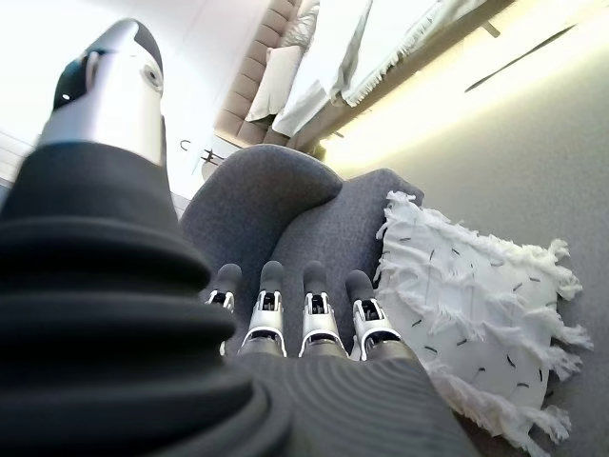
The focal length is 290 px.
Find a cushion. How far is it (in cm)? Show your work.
Position in the image: (282, 61)
Edges: (263, 117), (287, 47)
Span in the image = √((287 - 263)² + (117 - 47)²) = 74 px
True span ≈ 60.2 cm
Depth = focal length · true span / span in the image = 290 · 60.2 / 74 = 235.9 cm
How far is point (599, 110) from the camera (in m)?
0.733
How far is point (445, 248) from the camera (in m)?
0.616
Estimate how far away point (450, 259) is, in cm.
60.2
